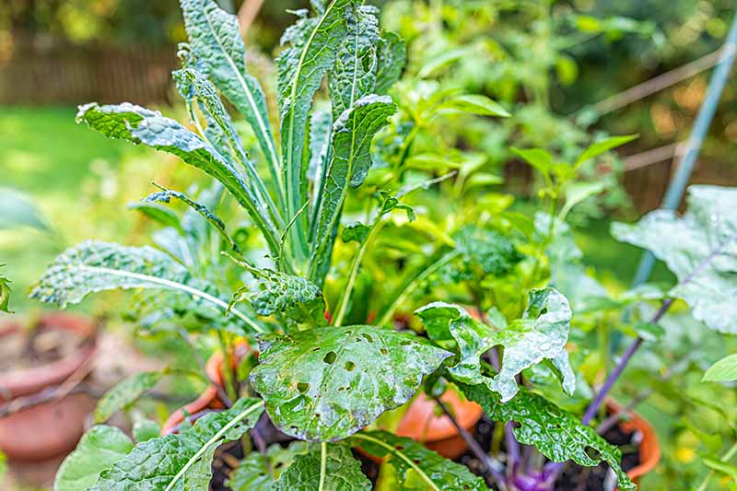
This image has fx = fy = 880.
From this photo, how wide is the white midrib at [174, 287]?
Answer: 0.3 inches.
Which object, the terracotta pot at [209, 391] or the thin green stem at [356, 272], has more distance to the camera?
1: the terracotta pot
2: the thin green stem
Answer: 1
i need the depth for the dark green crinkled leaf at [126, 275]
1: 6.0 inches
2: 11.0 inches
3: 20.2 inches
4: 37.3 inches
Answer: 4
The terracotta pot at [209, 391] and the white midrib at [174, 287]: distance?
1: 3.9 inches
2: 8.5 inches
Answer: 2
